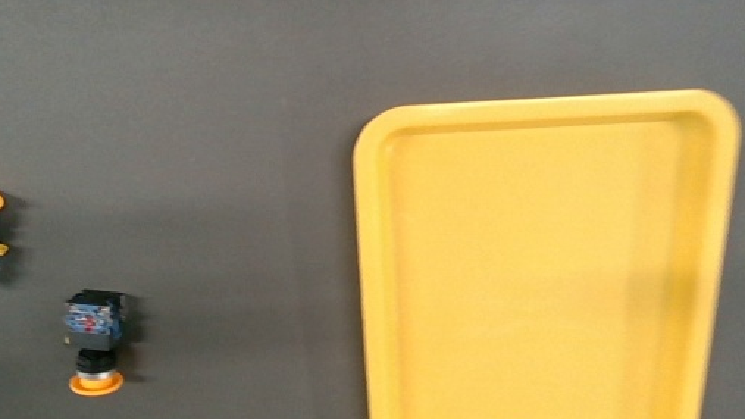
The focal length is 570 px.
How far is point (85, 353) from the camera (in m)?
0.450
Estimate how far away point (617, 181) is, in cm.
42.5
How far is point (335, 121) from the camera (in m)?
0.415
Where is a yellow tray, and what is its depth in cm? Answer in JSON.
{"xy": [547, 288], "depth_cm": 45.2}
